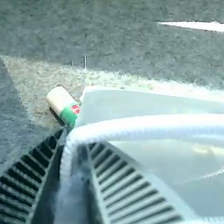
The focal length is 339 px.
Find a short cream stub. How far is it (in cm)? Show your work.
Pixel: (60, 104)
Edges: (54, 114), (73, 98)
Span in pixels = √((73 − 54)² + (114 − 98)²) = 25 px
True span ≈ 2.2 cm
Distance = focal length × true span ÷ span in pixels = 339 × 2.2 ÷ 25 = 29.8 cm
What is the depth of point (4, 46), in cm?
34.5
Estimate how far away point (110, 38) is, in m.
0.346
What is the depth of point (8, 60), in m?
0.336
